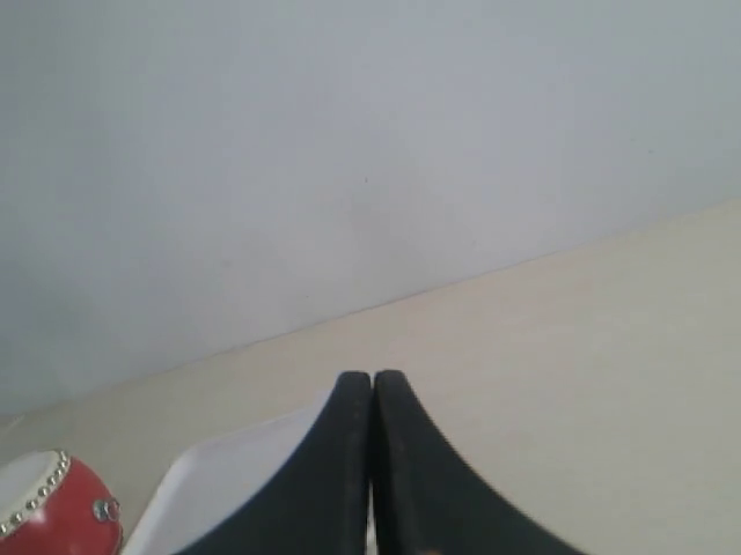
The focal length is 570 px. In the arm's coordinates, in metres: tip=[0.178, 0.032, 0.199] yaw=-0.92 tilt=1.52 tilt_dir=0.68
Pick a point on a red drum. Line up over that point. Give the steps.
Red drum: at (58, 509)
Where the gripper would land: below the picture
Offset right in the picture ≈ -0.335 m
Offset up in the picture ≈ 0.231 m
Picture right, in the arm's axes = (cos(yaw), sin(yaw)) = (cos(-0.92), sin(-0.92)) = (0.606, -0.796)
Picture up, in the arm's axes = (-sin(yaw), cos(yaw)) = (0.796, 0.606)
Move = offset right · picture right + offset up · picture up = -0.335 · (0.606, -0.796) + 0.231 · (0.796, 0.606) = (-0.019, 0.407) m
Target = tip + move = (0.178, 0.032) + (-0.019, 0.407) = (0.159, 0.439) m
Distance to move = √((-0.019)² + 0.407²) = 0.407 m
Lined up before the move (within 0.02 m)? 0.407 ≥ 0.02, so no
